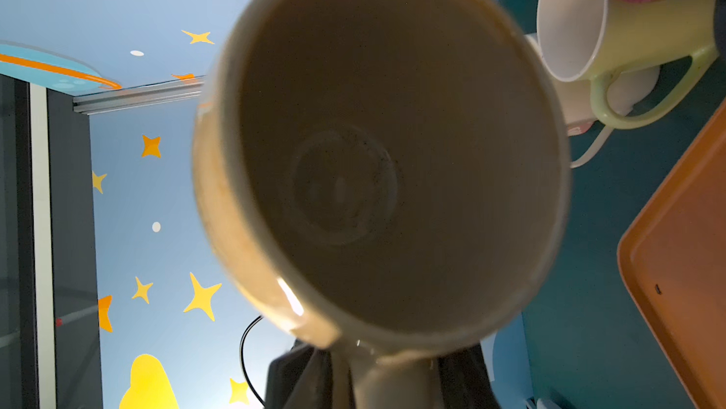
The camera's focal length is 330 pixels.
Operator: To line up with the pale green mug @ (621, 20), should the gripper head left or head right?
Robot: right
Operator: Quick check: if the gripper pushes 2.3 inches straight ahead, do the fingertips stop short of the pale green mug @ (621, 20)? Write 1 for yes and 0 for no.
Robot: 1
